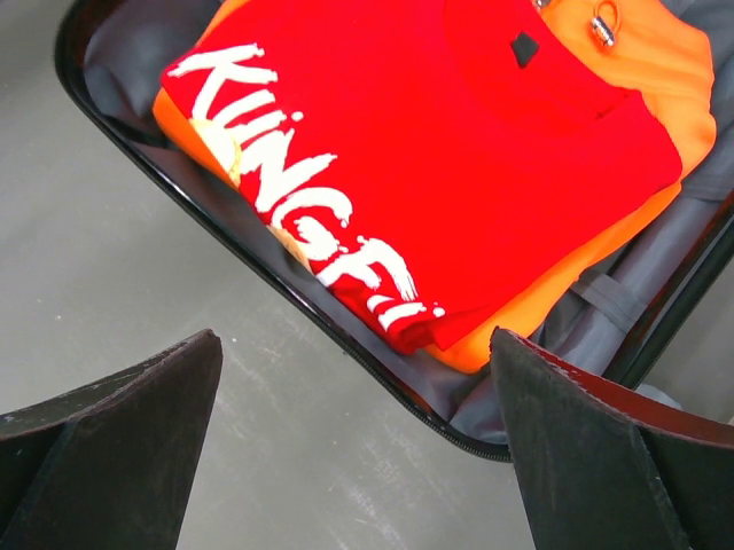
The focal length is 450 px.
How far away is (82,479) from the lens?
0.075 meters

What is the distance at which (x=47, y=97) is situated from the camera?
390 millimetres

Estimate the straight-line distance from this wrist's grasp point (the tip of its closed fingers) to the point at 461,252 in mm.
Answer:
136

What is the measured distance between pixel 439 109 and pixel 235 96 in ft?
0.426

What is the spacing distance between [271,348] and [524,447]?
0.269m

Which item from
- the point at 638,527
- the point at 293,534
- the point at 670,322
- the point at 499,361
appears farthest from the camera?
the point at 293,534

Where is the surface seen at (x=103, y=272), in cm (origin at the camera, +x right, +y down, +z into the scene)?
(-21.6, -0.6, 36.6)

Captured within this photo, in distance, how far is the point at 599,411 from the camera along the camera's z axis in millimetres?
84

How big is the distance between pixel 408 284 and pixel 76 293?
278 millimetres

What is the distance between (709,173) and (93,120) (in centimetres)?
41.0

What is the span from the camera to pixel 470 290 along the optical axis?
0.865 feet

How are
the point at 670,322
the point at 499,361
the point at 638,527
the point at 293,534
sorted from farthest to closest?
the point at 293,534, the point at 670,322, the point at 499,361, the point at 638,527

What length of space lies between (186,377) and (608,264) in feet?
0.961

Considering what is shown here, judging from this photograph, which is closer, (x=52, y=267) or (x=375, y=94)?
(x=375, y=94)

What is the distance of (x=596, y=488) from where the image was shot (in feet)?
0.276

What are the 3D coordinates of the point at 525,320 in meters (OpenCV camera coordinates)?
(0.100, 0.026, 0.281)

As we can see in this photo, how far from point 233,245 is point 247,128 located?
0.080m

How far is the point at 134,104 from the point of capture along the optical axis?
12.56 inches

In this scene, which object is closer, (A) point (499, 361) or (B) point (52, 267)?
(A) point (499, 361)

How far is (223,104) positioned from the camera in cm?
28.6

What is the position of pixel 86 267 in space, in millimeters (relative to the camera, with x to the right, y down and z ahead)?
(-230, -9, 366)

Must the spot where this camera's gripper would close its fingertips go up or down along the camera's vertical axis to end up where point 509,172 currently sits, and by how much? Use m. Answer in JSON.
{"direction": "up", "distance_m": 0.084}

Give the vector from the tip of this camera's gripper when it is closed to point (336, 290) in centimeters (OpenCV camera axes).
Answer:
(-1.5, -1.3, 13.1)

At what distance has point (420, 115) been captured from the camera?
27.6 centimetres

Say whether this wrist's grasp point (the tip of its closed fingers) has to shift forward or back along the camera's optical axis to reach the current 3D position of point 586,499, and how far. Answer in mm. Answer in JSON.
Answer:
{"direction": "back", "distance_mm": 61}

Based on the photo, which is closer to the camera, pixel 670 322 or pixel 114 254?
pixel 670 322

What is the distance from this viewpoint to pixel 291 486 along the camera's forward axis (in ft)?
1.130
